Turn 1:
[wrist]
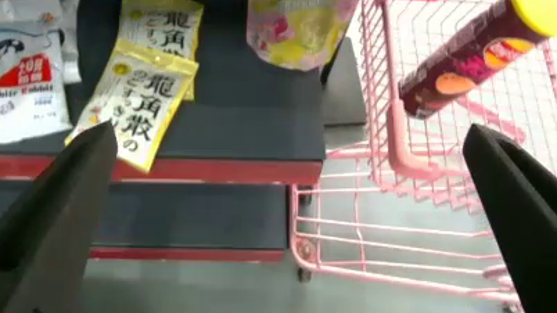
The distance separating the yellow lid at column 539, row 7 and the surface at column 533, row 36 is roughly 28 mm.
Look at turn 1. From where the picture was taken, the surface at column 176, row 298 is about 1061 mm away.
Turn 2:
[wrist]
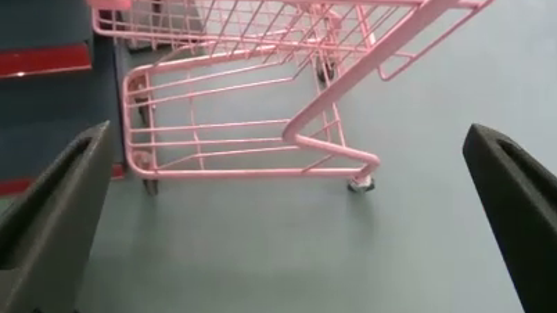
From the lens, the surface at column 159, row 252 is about 1111 mm away.
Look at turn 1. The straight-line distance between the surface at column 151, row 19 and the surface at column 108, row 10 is 80 mm.
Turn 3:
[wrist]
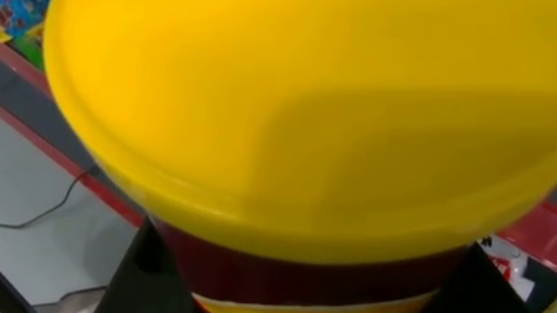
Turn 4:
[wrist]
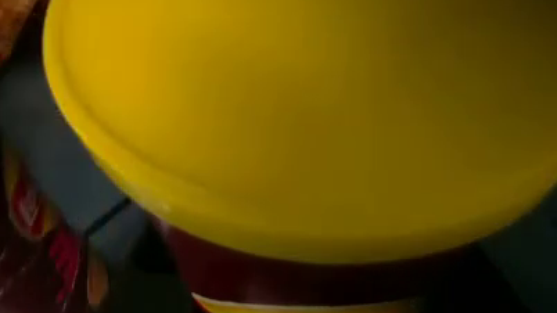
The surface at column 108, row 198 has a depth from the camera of 333 mm.
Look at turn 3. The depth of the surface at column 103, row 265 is 1181 mm.
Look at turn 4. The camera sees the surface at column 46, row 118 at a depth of 375 mm.
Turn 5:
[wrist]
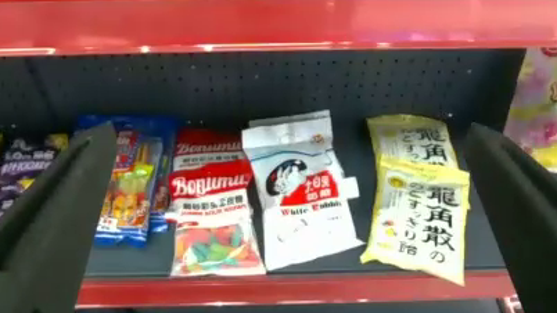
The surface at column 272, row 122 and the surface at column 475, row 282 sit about 381 mm from each other.
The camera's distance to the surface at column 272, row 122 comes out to 762 mm.
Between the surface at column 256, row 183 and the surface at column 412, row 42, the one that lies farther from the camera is the surface at column 256, row 183.
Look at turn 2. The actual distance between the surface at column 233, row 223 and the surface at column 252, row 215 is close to 56 mm.
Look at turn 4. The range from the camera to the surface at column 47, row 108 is 381 mm.
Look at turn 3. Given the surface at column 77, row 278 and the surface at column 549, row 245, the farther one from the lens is the surface at column 77, row 278.
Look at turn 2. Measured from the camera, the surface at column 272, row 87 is 1323 mm away.
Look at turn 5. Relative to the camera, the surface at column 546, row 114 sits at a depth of 705 mm.
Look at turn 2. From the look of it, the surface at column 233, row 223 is 1176 mm from the camera.
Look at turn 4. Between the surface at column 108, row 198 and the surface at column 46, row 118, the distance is 104 mm.
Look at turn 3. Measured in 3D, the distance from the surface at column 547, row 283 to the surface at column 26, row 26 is 1029 mm.
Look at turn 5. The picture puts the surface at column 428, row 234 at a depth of 636 mm.
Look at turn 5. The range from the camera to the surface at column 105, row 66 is 701 mm.
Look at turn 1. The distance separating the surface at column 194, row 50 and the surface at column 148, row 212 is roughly 449 mm.
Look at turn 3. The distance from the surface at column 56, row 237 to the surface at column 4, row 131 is 389 mm.
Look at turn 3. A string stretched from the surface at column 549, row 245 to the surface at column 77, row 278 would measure 1152 mm.
